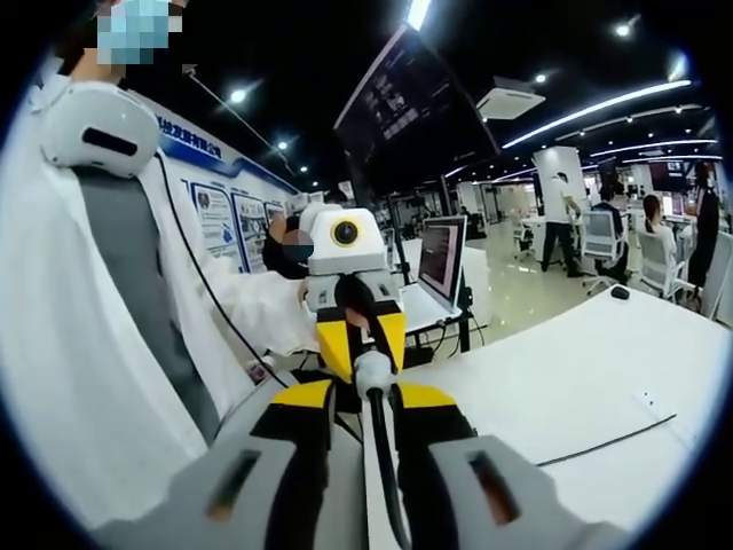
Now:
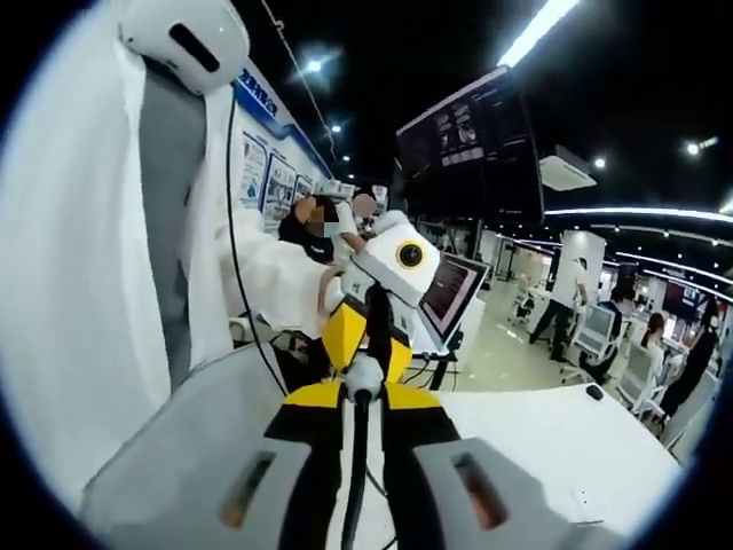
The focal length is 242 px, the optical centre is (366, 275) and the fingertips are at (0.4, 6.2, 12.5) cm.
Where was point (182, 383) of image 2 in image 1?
[216, 434]
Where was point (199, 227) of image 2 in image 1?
[179, 292]
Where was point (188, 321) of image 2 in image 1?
[200, 377]
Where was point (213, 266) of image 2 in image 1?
[206, 320]
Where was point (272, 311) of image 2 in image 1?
[273, 341]
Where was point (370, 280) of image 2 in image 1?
[333, 278]
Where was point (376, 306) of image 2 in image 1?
[352, 296]
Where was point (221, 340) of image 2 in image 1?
[241, 384]
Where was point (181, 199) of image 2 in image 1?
[155, 271]
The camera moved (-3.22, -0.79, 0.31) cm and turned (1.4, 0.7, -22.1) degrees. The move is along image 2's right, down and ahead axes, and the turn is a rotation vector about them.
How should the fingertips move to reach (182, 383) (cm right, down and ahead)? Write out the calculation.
In image 1: (216, 434)
Lens distortion: too large to triangulate
Depth ≈ 19.0 cm
Right of the camera ≈ -20.4 cm
Down from the camera ≈ 12.0 cm
From the fingertips = (right, down, depth) - fingertips = (-20.4, 12.0, 19.0) - (0.4, 6.2, 12.5) = (-20.8, 5.8, 6.5) cm
Between the fingers? no
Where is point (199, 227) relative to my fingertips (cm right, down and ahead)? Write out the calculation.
In image 1: (179, 292)
Lens distortion: too large to triangulate
Depth ≈ 21.9 cm
Right of the camera ≈ -18.6 cm
Down from the camera ≈ -5.4 cm
From the fingertips = (right, down, depth) - fingertips = (-18.6, -5.4, 21.9) - (0.4, 6.2, 12.5) = (-19.0, -11.6, 9.4) cm
Between the fingers? no
